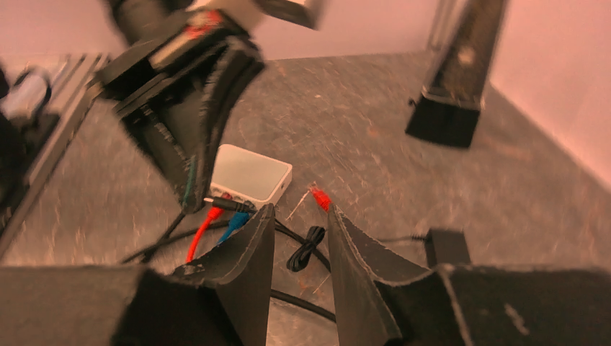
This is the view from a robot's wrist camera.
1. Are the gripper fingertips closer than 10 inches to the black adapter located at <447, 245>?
yep
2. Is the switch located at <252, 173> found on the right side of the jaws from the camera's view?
nope
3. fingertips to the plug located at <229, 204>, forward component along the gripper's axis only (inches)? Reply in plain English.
It's 4.1 inches.
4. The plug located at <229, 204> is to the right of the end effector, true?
nope
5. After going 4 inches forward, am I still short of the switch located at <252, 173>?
yep
